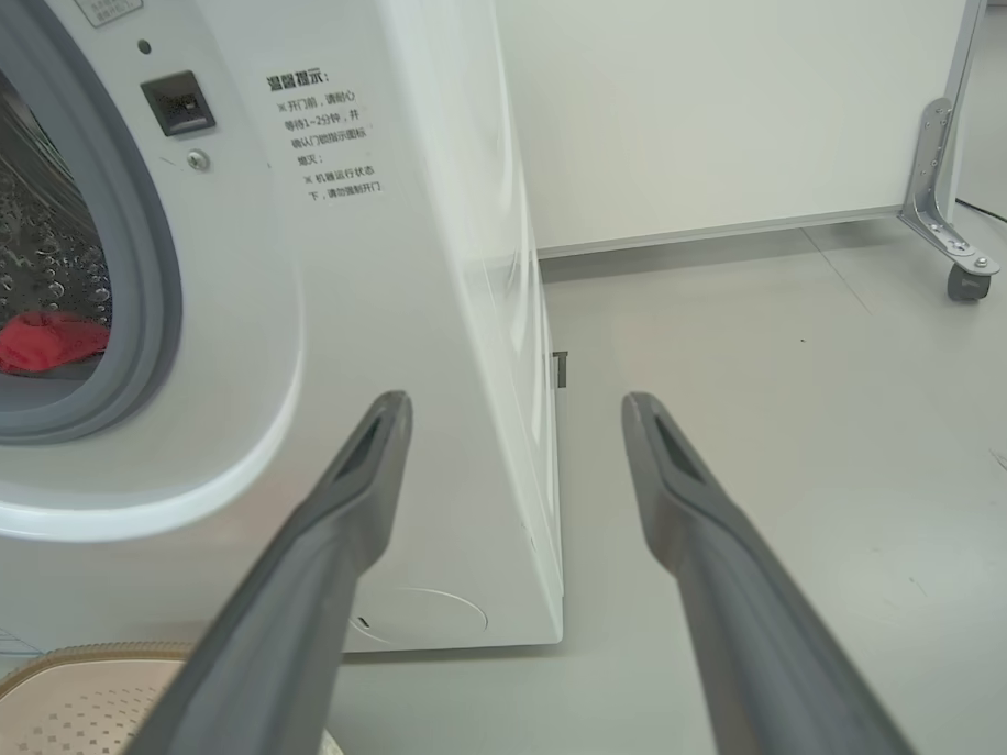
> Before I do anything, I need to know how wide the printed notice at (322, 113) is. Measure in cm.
3.3
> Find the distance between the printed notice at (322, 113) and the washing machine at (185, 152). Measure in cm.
7.1
